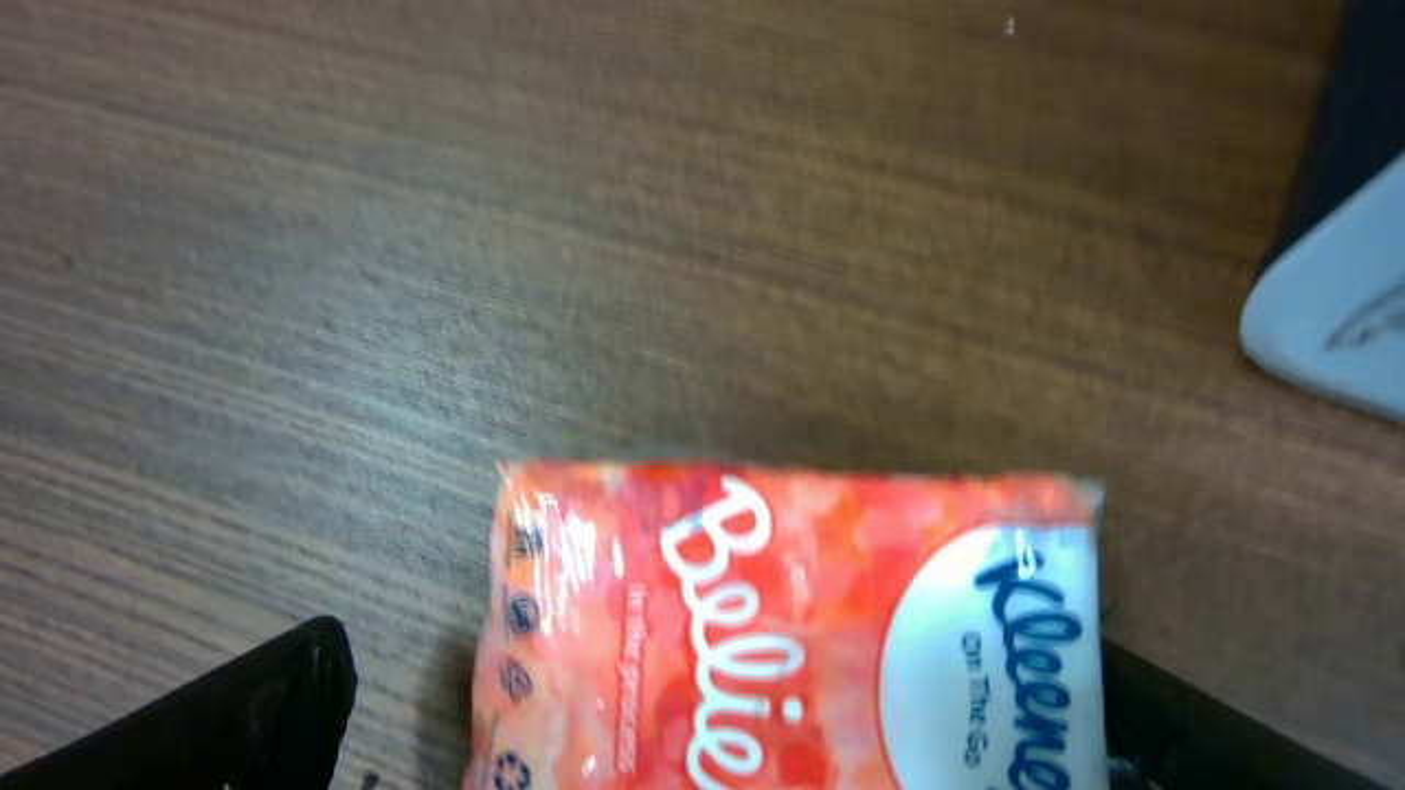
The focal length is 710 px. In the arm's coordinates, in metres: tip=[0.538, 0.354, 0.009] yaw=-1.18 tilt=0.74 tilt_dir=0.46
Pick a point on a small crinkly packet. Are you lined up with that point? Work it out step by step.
Small crinkly packet: pixel (769, 626)
Spot straight below the gripper: (694, 654)
Offset right in the image ≈ 0.009 m
Offset up in the image ≈ 0.004 m
Image right, in the arm's axes = (cos(yaw), sin(yaw)) = (cos(-1.18), sin(-1.18)) = (0.381, -0.925)
Image up, in the arm's axes = (-sin(yaw), cos(yaw)) = (0.925, 0.381)
Move = offset right * image right + offset up * image up = 0.009 * (0.381, -0.925) + 0.004 * (0.925, 0.381) = (0.007, -0.007) m
Target = tip + move = (0.538, 0.354) + (0.007, -0.007) = (0.545, 0.347) m
Distance to move = sqrt(0.007^2 + (-0.007)^2) = 0.010 m
Lined up (within 0.02 m)? 0.010 < 0.02, so yes
